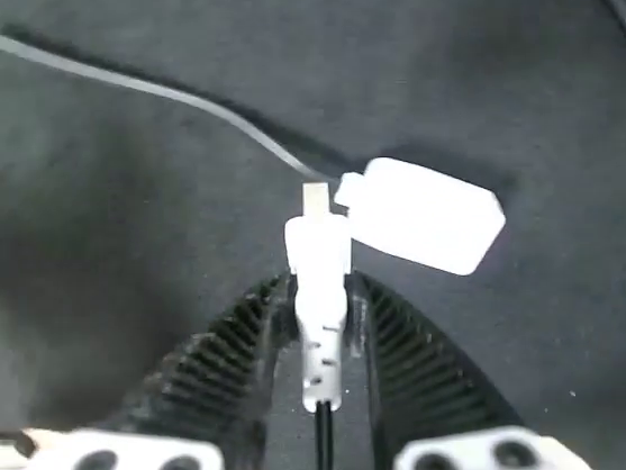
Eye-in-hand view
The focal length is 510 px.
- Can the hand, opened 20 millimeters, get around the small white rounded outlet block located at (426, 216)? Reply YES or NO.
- NO
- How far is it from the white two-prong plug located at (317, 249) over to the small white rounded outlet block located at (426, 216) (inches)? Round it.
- About 3 inches
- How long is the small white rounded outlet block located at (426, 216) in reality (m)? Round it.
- About 0.06 meters
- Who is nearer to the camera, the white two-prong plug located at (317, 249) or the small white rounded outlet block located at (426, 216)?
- The white two-prong plug
